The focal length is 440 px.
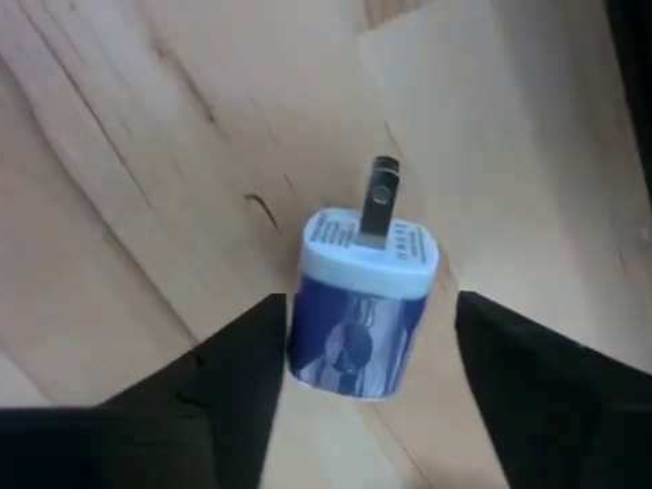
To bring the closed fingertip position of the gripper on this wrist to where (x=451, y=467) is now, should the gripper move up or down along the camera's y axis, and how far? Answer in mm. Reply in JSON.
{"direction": "down", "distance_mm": 59}

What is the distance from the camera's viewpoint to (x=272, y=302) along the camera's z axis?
0.100 m

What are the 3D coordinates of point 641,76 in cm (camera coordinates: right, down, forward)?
(7.0, -3.7, 9.5)

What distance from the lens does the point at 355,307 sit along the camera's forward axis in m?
0.090

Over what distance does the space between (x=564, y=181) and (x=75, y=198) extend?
5.01 inches

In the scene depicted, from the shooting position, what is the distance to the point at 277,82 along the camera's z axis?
0.105m

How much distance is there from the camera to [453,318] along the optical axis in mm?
127

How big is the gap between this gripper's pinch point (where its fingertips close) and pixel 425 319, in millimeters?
25

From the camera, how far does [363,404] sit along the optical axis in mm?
141

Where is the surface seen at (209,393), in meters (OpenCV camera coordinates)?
(-0.016, 0.021, 0.063)

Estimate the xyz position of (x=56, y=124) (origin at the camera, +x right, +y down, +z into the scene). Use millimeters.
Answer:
(-67, -30, 111)

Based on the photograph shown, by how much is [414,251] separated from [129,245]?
0.256 feet

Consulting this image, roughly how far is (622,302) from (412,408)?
0.228 feet

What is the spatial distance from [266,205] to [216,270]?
24 millimetres

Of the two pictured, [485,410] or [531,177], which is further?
[531,177]

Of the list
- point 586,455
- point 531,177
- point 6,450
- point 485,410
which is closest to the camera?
point 6,450

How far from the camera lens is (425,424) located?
0.143 meters

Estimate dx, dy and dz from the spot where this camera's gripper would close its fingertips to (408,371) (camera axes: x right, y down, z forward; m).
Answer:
(0.012, 0.021, 0.027)

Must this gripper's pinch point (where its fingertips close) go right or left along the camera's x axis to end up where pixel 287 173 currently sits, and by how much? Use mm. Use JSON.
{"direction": "left", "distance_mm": 23}

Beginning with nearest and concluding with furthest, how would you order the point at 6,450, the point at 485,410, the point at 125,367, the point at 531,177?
the point at 6,450
the point at 485,410
the point at 531,177
the point at 125,367

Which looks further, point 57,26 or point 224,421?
point 57,26

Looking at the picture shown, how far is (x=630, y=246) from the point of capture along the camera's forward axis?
0.117m

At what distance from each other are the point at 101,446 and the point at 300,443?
0.122 m

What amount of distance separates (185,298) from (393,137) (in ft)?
0.240

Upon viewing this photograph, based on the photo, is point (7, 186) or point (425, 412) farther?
point (425, 412)

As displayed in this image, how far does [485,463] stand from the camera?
149 millimetres

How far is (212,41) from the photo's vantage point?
102 millimetres
